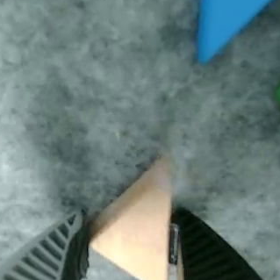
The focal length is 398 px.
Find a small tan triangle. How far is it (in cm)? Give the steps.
Position in the image: (133, 239)
Opposite edges: (93, 223), (168, 226)
Size in the image = sqrt((168 - 93)**2 + (226 - 223)**2) = 75 px
Real size ~ 2.2 cm
Distance = focal length * real size / size in the image = 398 * 2.2 / 75 = 11.7 cm
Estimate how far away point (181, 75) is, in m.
0.098
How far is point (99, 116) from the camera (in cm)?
10.2
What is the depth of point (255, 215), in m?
0.119
